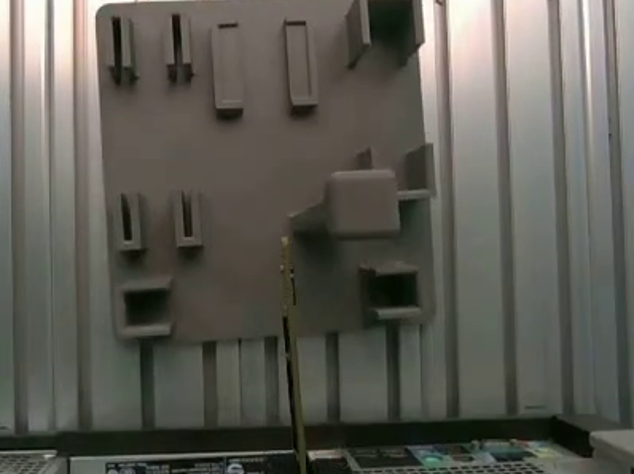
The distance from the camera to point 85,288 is 15.3 in.
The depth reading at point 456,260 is 16.8 in.
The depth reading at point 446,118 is 17.0 in.
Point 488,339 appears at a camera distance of 16.8 in.
